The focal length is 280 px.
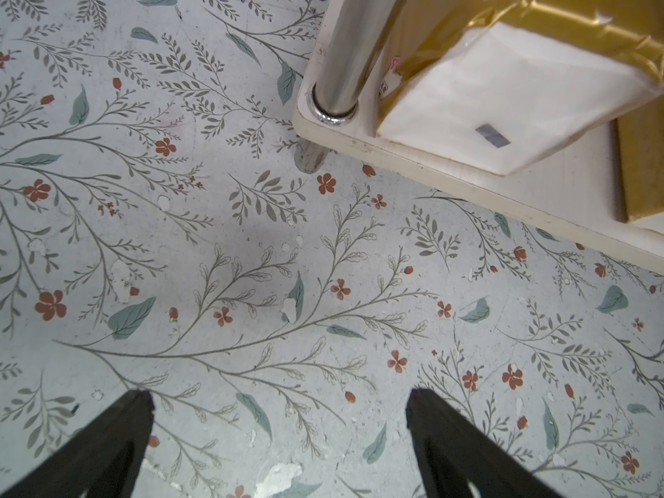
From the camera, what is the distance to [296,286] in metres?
0.198

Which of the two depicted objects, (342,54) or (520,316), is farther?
(520,316)

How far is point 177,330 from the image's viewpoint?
0.169m

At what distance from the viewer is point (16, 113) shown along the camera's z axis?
0.538ft

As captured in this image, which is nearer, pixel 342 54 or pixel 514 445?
pixel 342 54

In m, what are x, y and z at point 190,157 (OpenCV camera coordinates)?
(-0.107, -0.065, 0.195)

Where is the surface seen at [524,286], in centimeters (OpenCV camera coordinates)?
(15.1, 2.8, 25.3)

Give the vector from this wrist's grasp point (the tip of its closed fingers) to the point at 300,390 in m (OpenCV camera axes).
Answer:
(-0.007, 0.038, 0.090)

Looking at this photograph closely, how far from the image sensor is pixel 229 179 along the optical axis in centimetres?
20.0

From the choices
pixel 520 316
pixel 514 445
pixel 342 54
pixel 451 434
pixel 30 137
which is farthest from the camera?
pixel 520 316

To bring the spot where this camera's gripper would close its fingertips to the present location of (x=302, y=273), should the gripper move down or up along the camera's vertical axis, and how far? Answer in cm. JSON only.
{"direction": "up", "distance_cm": 3.3}

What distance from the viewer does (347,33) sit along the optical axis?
0.403ft

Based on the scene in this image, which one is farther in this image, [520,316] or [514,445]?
[520,316]

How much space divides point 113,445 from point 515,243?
28.8cm

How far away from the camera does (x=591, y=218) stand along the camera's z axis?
0.647 ft

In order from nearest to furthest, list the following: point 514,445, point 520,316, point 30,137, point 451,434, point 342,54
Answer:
point 451,434
point 342,54
point 30,137
point 514,445
point 520,316

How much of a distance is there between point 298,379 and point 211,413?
0.058 meters

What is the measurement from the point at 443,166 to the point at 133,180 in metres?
0.206

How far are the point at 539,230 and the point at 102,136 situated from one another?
358 mm

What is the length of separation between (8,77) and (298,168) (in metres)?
0.223

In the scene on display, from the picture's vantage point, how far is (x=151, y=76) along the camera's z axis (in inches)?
7.82

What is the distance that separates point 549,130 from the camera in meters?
0.145

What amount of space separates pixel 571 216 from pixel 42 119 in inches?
14.07

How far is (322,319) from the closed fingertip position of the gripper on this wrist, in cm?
10.5

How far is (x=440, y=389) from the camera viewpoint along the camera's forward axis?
0.213 meters

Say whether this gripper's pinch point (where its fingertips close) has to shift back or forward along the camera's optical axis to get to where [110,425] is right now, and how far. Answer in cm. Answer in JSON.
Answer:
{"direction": "back", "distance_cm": 2.9}

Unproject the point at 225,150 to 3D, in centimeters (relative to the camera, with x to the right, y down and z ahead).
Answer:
(-8.3, -7.2, 20.4)
